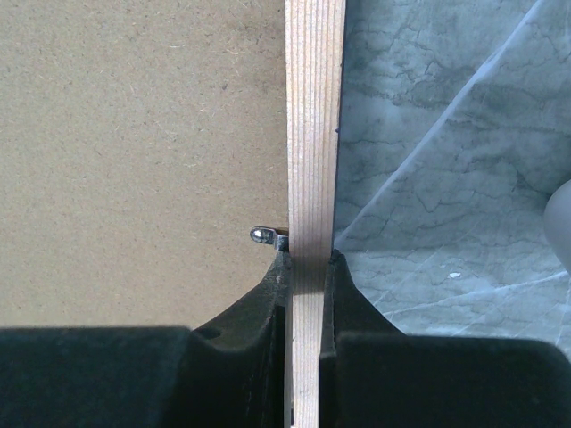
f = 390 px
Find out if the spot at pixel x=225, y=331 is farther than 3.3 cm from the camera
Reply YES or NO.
YES

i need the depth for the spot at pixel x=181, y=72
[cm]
Roughly 12.2 cm

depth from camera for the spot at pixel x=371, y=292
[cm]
Roughly 16.7 cm

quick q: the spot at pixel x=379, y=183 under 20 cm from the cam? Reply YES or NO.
YES

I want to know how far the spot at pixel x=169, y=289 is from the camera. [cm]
Roughly 17.9 cm

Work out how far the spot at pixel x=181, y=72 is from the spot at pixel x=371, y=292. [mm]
Roughly 113 mm

